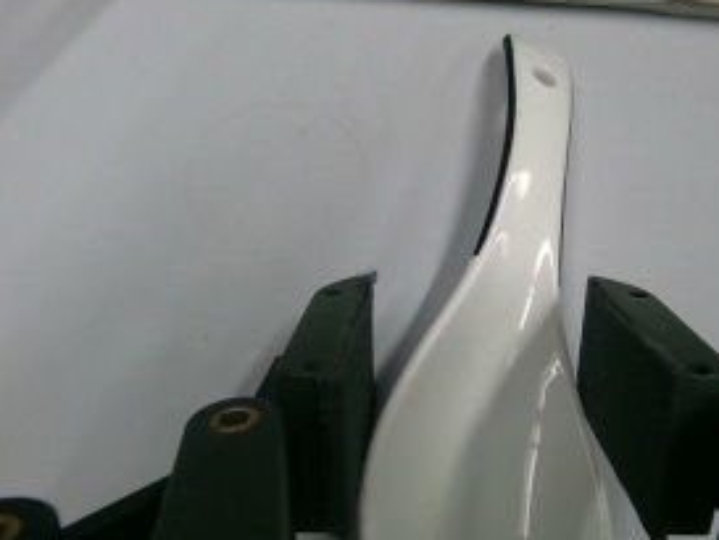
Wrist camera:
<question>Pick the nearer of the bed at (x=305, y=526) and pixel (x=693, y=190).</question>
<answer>Can't see any bed.</answer>
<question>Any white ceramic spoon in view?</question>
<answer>Yes.</answer>
